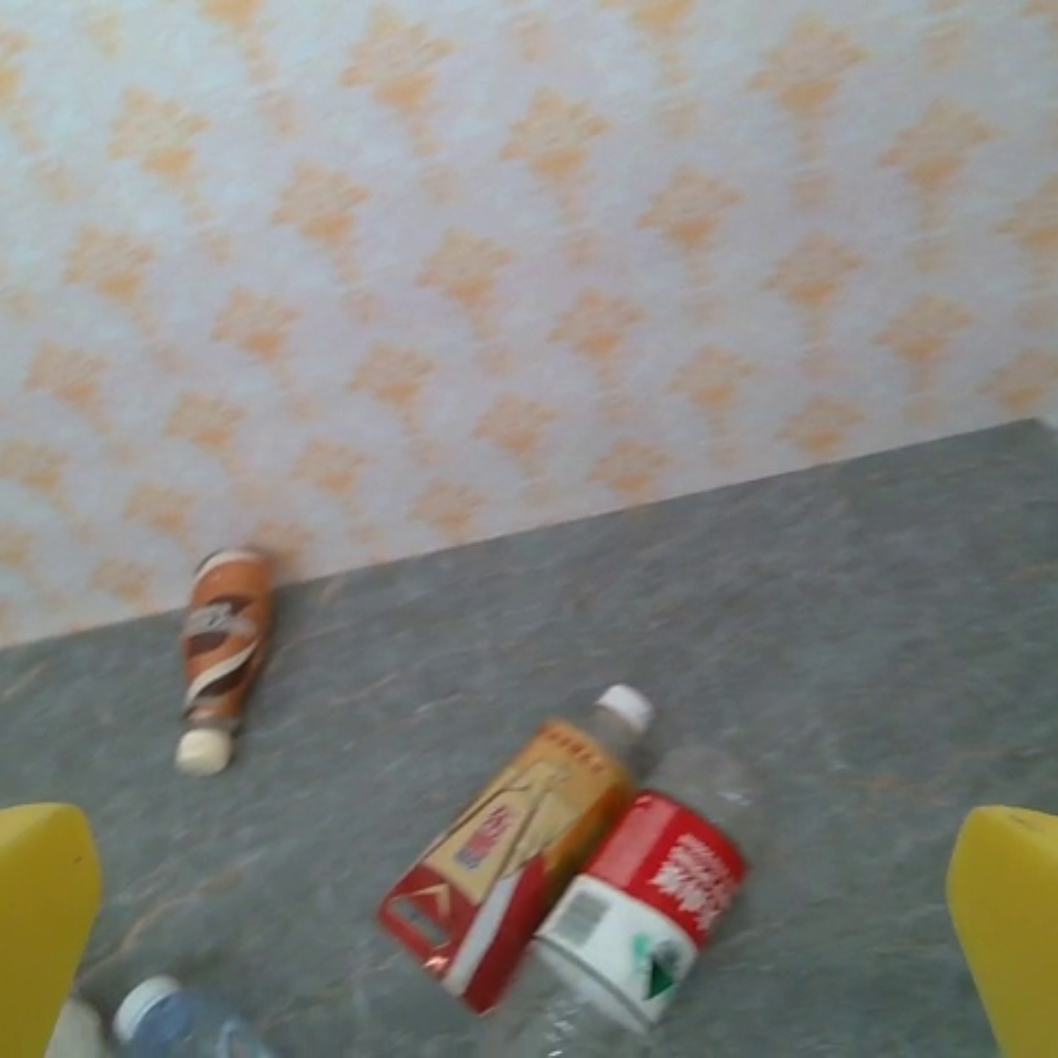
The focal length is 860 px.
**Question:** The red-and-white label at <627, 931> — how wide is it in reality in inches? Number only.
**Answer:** 2.4

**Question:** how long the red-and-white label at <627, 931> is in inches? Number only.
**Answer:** 3.6

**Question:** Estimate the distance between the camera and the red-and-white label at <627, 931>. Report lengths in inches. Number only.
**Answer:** 15.3

